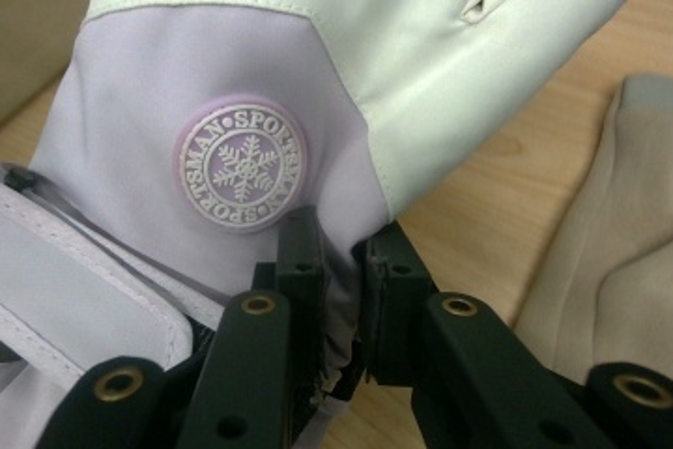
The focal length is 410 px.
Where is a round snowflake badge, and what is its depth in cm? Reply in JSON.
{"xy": [242, 165], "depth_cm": 8.9}
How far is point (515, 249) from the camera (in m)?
0.178
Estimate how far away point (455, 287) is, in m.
0.175
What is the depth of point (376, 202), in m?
0.089
